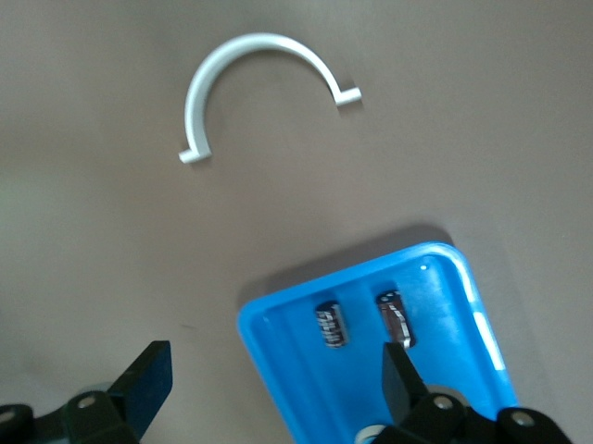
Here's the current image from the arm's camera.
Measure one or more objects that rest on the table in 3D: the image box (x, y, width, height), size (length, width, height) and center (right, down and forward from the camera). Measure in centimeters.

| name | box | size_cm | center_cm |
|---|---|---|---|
| white curved handle | [179, 33, 182, 131] | [19.6, 9.6, 2.6] | [-4.2, -13.6, 36.8] |

